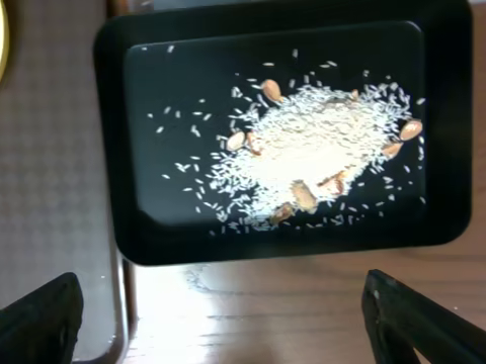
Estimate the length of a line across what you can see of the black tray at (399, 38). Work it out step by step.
True size ≈ 27.2 cm
Edge pixels: (105, 141), (470, 115)
Size in pixels = √((470 − 105)² + (141 − 115)²) = 366 px
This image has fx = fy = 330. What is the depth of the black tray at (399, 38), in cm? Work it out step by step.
Depth = focal length × true size ÷ size in pixels = 330 × 27.2 ÷ 366 = 24.5 cm
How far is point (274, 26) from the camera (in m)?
0.262
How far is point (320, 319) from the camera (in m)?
0.300
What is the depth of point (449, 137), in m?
0.256
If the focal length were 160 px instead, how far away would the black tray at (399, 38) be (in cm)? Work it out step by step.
Depth = focal length × true size ÷ size in pixels = 160 × 27.2 ÷ 366 = 11.9 cm
